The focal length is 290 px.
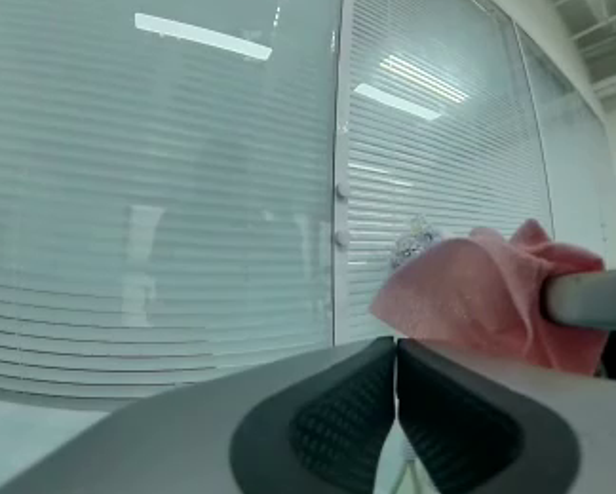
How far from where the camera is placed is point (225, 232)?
511 mm

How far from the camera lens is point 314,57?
1.872 feet

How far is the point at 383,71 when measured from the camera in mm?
639

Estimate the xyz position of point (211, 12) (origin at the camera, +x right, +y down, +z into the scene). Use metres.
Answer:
(-0.231, -0.464, 0.488)

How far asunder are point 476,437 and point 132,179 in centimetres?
53.9

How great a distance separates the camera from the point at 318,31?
57.2cm

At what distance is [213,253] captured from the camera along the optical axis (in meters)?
0.505

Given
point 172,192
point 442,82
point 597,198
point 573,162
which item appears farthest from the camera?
point 597,198

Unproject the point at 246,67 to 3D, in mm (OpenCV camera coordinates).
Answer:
(-141, -348, 519)

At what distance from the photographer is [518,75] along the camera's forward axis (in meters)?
0.964

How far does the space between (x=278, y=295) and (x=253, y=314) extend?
2.15 inches

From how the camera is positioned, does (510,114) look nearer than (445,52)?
No

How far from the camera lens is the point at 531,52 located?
106.1 centimetres

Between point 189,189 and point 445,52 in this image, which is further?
point 445,52

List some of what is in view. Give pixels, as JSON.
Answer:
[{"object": "cloth", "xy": [472, 295]}]

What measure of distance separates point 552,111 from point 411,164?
4.185 feet

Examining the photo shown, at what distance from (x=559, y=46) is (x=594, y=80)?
103.0 centimetres

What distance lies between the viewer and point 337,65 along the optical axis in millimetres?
588
